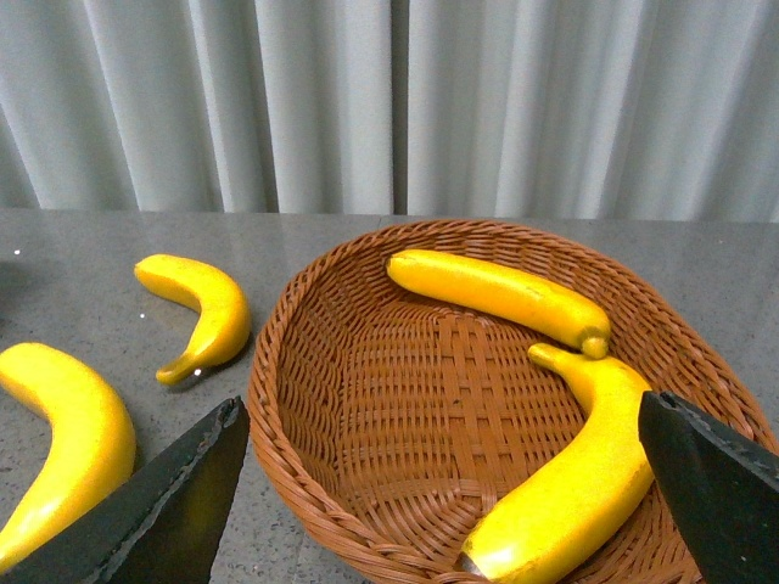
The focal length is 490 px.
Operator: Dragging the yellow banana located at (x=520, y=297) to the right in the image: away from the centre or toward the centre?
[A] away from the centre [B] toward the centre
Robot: A
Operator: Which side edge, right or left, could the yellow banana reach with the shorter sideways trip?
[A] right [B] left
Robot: A
